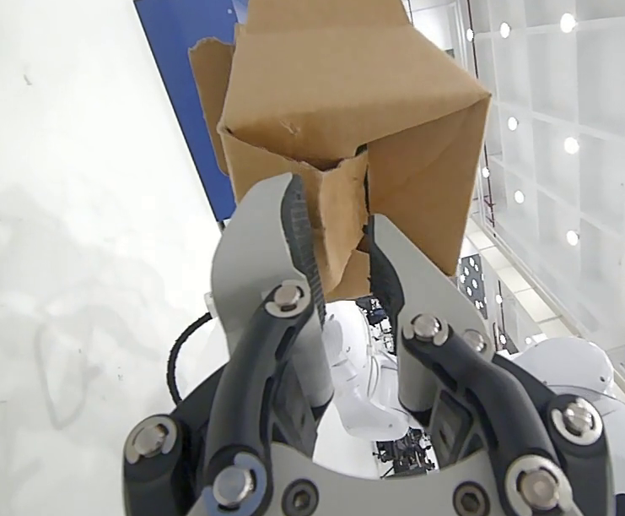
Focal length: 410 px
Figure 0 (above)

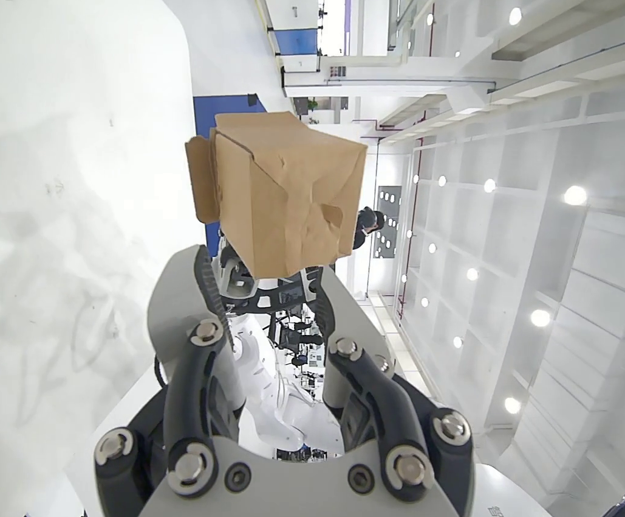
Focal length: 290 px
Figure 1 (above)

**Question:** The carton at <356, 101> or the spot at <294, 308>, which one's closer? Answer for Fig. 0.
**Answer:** spot at <294, 308>

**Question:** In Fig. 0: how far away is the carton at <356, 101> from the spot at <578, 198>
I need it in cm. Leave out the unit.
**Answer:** 591.5

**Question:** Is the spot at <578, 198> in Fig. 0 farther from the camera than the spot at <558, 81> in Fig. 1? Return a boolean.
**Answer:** True

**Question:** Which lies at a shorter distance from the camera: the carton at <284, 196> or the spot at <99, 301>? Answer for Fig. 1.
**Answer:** carton at <284, 196>

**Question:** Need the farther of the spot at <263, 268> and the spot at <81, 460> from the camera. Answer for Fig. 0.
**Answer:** spot at <81, 460>

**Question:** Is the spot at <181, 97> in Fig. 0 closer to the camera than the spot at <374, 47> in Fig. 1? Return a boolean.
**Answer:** True

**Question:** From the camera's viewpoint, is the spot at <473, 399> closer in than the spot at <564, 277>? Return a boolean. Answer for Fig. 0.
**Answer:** True

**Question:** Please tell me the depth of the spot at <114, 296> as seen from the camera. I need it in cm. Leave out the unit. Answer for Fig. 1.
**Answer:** 36.6

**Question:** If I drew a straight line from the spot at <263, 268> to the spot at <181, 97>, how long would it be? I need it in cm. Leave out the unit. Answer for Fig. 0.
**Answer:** 67.7

